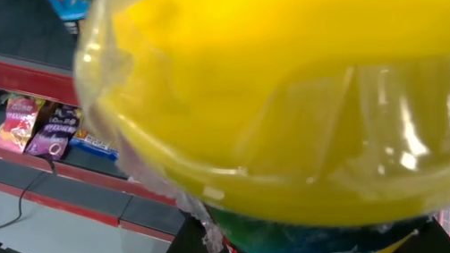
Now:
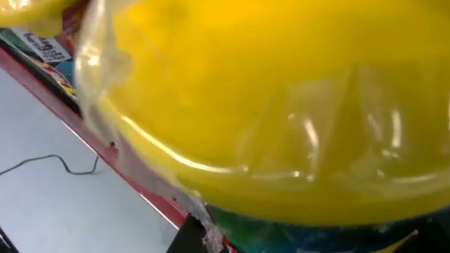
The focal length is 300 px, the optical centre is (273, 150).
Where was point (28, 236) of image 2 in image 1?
out of view
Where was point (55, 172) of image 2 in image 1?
out of view
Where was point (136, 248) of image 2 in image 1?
out of view
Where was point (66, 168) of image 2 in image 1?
out of view
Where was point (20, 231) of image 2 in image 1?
out of view
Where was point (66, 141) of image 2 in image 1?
out of view
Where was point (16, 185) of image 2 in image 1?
out of view
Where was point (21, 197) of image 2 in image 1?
out of view
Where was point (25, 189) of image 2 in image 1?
out of view
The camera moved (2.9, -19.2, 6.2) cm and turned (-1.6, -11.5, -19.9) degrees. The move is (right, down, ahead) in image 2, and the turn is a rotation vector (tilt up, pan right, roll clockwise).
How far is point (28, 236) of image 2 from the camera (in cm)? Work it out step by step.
Match in image 1: out of view, so can't triangulate
Estimated depth ≈ 131.4 cm
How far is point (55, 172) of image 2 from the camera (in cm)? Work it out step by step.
Match in image 1: out of view, so can't triangulate
Estimated depth ≈ 145.2 cm
